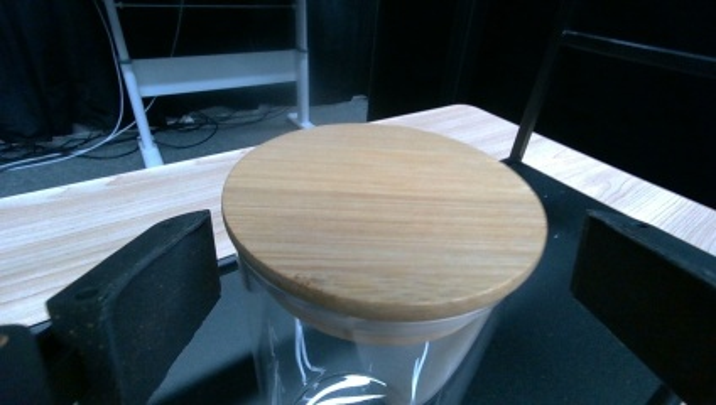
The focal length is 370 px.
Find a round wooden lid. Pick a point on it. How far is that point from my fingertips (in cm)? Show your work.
Where the fingertips would meet: at (389, 227), depth ≈ 11.4 cm
Round wooden lid: at (384, 221), depth ≈ 7.0 cm
Ahead = object depth − fingertip depth = 7.0 − 11.4 = -4.4 cm
Right of the fingertips ≈ -0.5 cm
Down from the fingertips ≈ -0.4 cm
Distance = √(ahead² + right² + down²) = √((-4.4)² + (-0.5)² + (-0.4)²) = 4.4 cm
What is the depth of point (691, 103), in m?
0.708
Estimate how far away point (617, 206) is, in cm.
34.8
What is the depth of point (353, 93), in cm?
240.4
